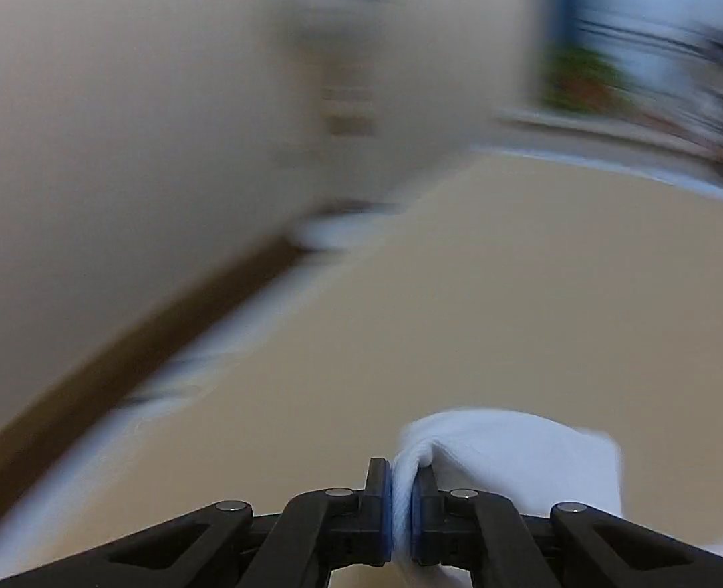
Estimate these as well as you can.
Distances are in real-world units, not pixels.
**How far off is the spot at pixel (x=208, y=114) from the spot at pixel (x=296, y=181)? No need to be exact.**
50 cm.

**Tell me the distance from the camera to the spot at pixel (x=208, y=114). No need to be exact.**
136 cm.

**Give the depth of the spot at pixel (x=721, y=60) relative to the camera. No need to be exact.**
144 cm.

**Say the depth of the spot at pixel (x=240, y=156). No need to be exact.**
153 cm.

